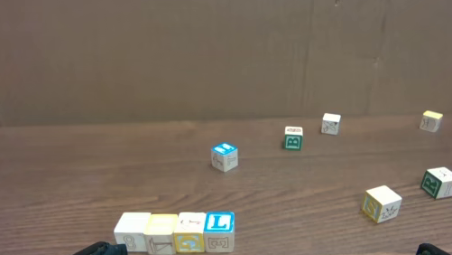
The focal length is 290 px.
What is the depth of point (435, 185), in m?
0.382
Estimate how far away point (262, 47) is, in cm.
54.4
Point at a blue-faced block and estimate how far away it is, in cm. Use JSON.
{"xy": [218, 225], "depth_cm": 30.1}
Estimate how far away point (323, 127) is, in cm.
54.5
